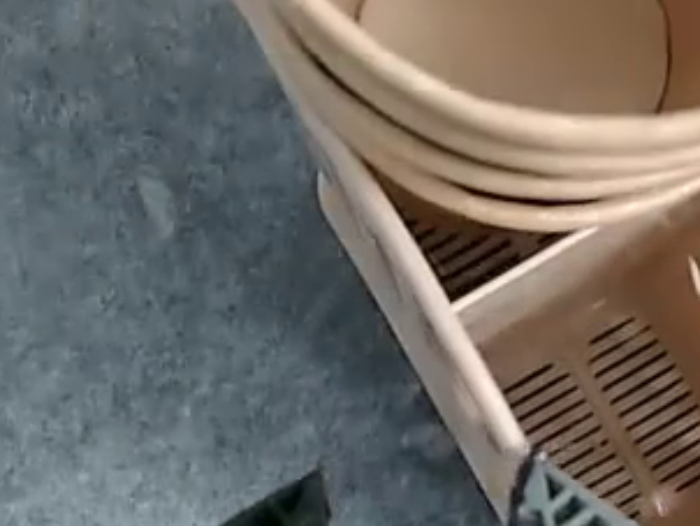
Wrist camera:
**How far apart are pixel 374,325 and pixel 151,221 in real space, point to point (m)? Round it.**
0.07

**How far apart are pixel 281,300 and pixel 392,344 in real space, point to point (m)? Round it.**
0.03

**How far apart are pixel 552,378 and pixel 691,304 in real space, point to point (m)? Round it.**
0.04

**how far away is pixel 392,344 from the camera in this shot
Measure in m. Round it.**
0.28

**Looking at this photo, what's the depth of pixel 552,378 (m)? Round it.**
0.27

